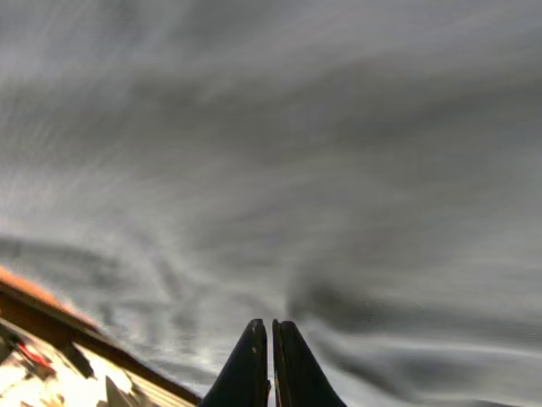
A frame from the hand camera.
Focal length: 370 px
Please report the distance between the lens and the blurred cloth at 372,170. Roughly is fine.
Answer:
3 inches
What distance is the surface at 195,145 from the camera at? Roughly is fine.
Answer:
4 inches
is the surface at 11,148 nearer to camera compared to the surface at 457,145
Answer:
nope
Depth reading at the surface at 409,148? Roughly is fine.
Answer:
3 inches
